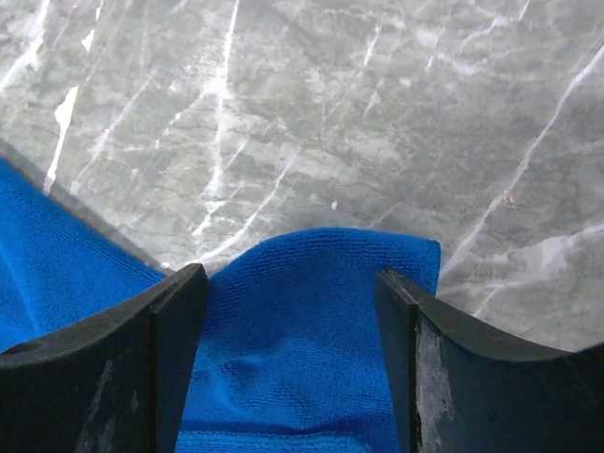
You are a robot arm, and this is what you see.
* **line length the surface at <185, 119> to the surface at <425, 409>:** 16 cm
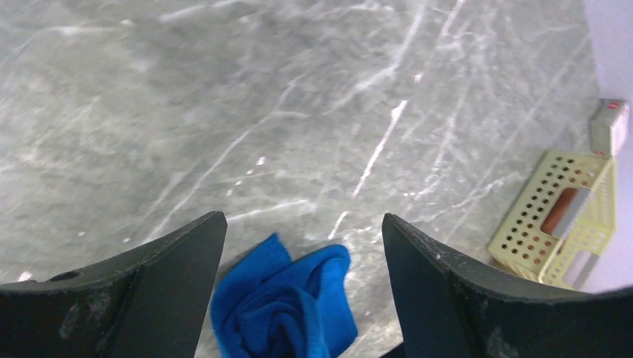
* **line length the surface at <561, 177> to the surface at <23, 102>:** 60 cm
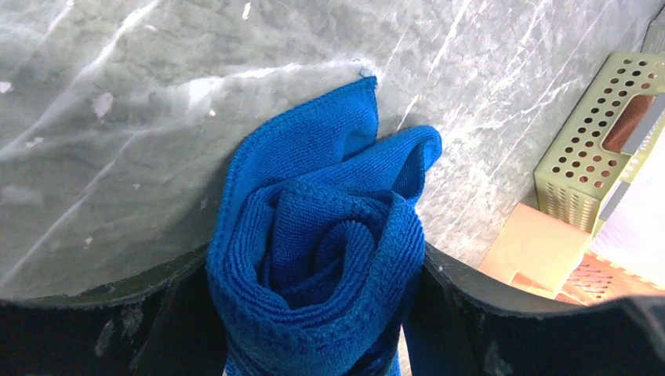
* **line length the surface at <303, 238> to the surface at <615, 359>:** 9 cm
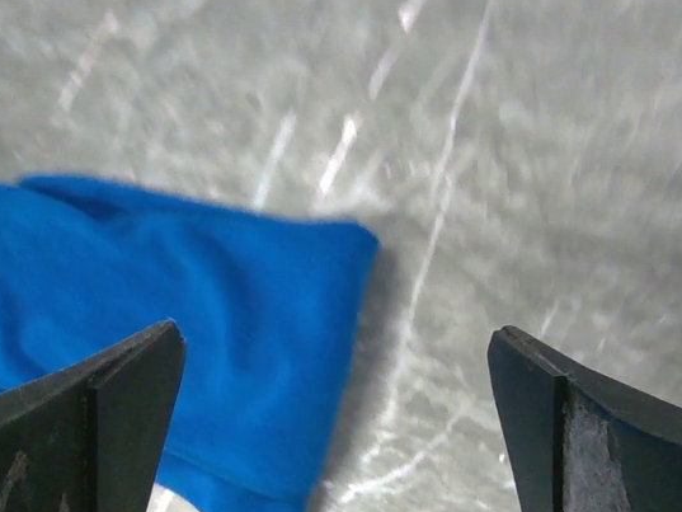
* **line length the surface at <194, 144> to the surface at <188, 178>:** 2 cm
